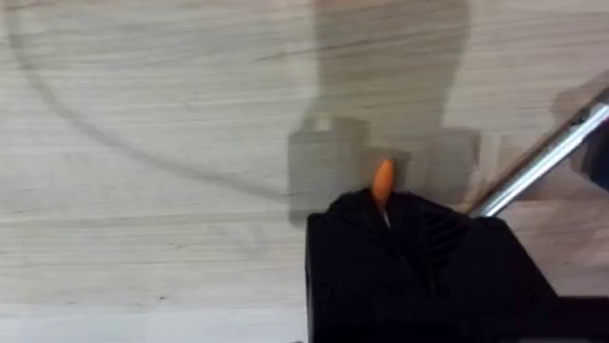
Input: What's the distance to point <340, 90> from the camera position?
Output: 175 millimeters.
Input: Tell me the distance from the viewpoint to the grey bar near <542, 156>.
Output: 193 millimeters.
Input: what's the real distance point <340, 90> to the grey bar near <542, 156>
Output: 121 millimeters.
